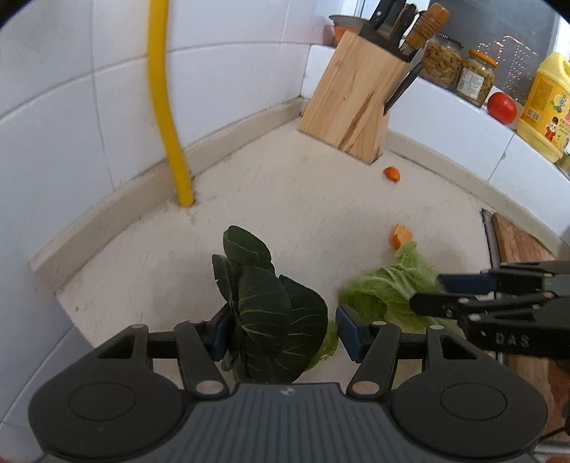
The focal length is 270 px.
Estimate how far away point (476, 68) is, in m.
0.33
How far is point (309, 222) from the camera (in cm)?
30.7
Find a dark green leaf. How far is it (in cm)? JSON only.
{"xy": [264, 307], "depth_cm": 11.7}
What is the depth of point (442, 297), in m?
0.16
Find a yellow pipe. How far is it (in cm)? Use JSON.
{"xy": [159, 92], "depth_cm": 20.3}
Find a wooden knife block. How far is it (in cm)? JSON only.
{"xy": [345, 116], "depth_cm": 40.4}
